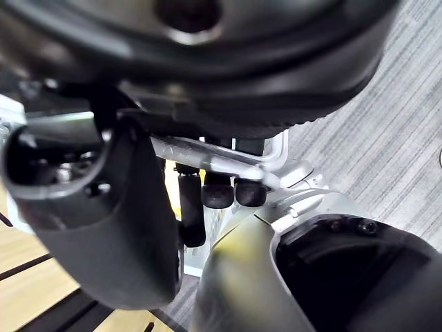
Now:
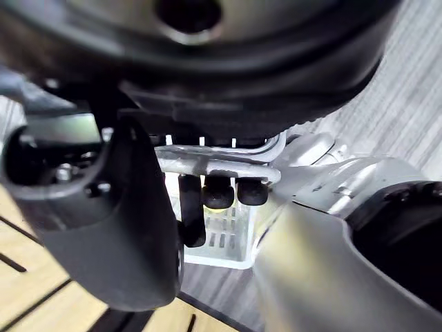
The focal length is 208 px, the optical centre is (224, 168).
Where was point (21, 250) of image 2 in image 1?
out of view
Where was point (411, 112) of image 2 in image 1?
[390, 156]
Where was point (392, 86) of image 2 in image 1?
[376, 129]
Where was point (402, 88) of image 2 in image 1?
[385, 133]
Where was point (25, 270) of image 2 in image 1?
out of view
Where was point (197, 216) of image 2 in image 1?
on the gripper
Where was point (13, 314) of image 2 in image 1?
out of view
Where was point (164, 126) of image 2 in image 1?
on the gripper
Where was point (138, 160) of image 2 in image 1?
on the gripper
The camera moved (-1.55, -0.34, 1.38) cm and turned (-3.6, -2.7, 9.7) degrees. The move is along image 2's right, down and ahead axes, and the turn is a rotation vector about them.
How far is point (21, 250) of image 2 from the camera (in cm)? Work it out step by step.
In image 1: out of view, so can't triangulate
Estimated depth: about 50.9 cm
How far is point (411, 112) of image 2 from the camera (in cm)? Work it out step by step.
In image 1: (390, 156)
Lens distortion: small
Corrected for the turn = (390, 156) rotated by (3.6, 2.7, -9.7) degrees = (403, 112)
Shift in x = 403 - 411 = -8 px, too small to triangulate
Estimated depth: about 60.0 cm
